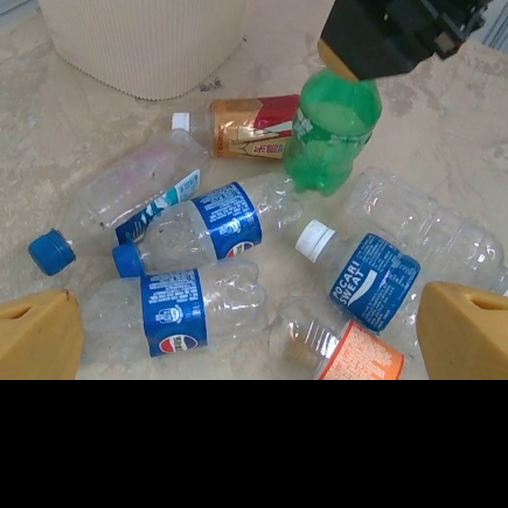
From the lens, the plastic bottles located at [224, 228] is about 353 mm away.
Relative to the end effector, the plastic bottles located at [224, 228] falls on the left.
